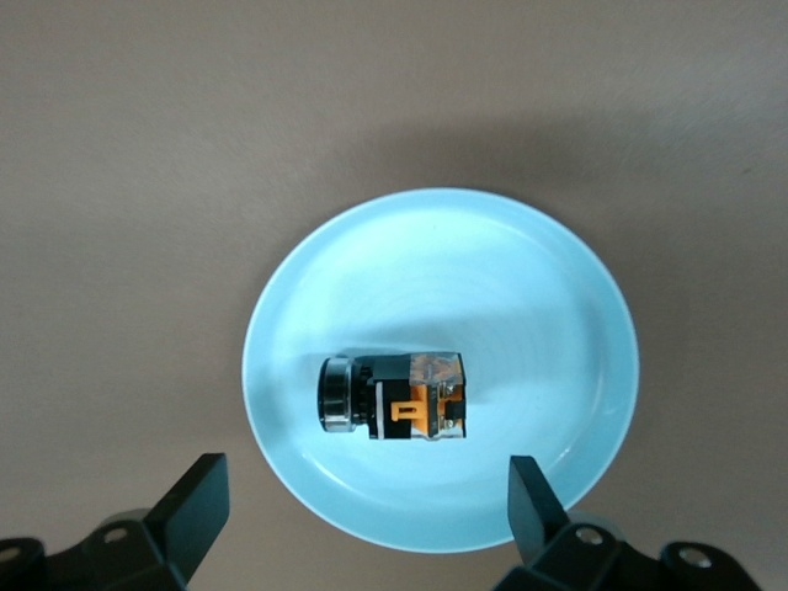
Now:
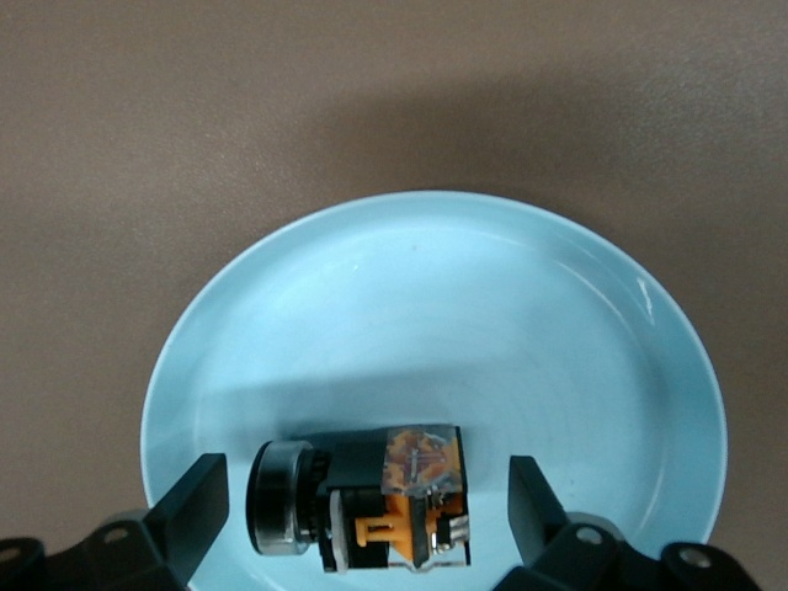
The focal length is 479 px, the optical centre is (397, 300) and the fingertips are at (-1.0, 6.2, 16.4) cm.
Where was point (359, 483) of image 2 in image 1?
[395, 378]
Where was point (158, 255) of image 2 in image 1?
[257, 226]
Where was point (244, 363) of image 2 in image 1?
[313, 303]
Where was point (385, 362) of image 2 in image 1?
[411, 305]
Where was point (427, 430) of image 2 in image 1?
[438, 355]
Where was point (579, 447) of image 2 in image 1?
[543, 373]
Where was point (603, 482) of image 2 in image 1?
[560, 396]
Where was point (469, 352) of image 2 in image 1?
[469, 301]
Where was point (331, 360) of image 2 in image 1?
[374, 302]
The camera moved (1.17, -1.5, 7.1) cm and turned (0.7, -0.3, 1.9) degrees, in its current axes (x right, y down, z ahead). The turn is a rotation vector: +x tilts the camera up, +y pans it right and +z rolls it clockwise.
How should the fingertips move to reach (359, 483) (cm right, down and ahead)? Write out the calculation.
Match in image 1: (395, 378)
Lens distortion: small
Corrected for the turn = (395, 378) rotated by (-0.7, 0.3, -1.9) degrees = (400, 384)
Disparity in y = 384 - 483 = -99 px
Pixels from centre = 384 - 300 = 84 px
Depth = (focal length · move down - pixels from centre · move ahead) / disparity = (479 · (-1.5) - 84 · 7.1) / (-99) = (-718.5 - 596.4) / (-99) = -1314.9 / (-99) = 13.3 cm
Right of the camera = (x - centre x) · depth / focal length = (359 - 397) · 13.3 / 479 = -1.1 cm
Down from the camera = (y - centre y) · depth / focal length = (483 - 300) · 13.3 / 479 = 5.1 cm
Offset = (right, down, depth) - fingertips = (-1.1, 5.1, 13.3) - (-1.0, 6.2, 16.4) = (-0.1, -1.1, -3.1) cm
Is that point where the fingertips would close? maybe
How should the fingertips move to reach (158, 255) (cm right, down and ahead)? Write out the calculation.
Match in image 1: (257, 226)
Lens distortion: small
Corrected for the turn = (257, 226) rotated by (-0.7, 0.3, -1.9) degrees = (258, 237)
Disparity in x = 258 - 158 = 100 px
Pixels from centre = 258 - 397 = -139 px
Depth = (focal length · move right - pixels from centre · move ahead) / disparity = (479 · 1.17 - (-139) · 7.1) / 100 = (560.43 - (-986.9)) / 100 = 1547.33 / 100 = 15.5 cm
Right of the camera = (x - centre x) · depth / focal length = (158 - 397) · 15.5 / 479 = -7.7 cm
Down from the camera = (y - centre y) · depth / focal length = (255 - 300) · 15.5 / 479 = -1.5 cm
Offset = (right, down, depth) - fingertips = (-7.7, -1.5, 15.5) - (-1.0, 6.2, 16.4) = (-6.7, -7.7, -0.9) cm
Is that point where the fingertips would close? no
